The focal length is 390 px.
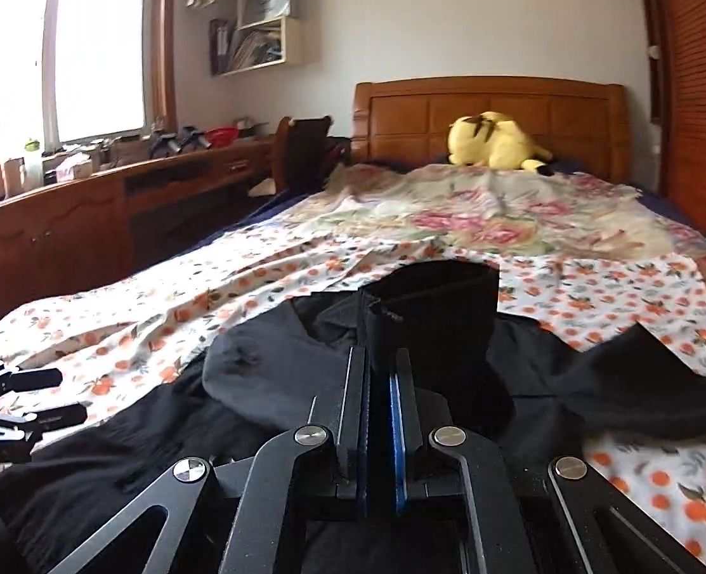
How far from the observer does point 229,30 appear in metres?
1.900

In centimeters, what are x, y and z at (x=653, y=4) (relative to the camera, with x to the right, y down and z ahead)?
(124.9, -117.0, 92.8)

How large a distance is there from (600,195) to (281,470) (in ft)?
5.475

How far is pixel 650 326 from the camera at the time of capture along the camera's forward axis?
0.492 meters

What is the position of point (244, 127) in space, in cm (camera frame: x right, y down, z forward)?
(-67.2, -95.2, 216.7)

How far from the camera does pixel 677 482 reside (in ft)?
0.800

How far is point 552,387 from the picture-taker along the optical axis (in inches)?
15.14

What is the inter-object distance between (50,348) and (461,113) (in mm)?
1909

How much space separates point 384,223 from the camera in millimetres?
1149

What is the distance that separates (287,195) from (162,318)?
3.163ft

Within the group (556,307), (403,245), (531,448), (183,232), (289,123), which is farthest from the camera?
(183,232)

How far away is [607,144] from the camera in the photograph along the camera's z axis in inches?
60.10

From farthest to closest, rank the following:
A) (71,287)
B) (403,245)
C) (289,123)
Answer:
(289,123), (71,287), (403,245)

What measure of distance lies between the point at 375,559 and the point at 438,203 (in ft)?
4.217

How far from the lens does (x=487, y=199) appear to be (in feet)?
4.315

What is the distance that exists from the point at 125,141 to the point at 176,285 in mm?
1206

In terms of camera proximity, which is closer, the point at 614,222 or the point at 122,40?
the point at 614,222

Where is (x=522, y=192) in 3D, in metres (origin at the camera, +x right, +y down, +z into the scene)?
(0.651, -0.360, 1.374)

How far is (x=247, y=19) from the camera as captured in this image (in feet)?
6.027

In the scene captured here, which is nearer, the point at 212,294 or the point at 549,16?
the point at 212,294

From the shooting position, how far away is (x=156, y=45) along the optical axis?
161.2 centimetres

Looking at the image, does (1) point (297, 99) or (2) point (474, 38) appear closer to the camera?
(2) point (474, 38)

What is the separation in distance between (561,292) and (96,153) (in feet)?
5.840
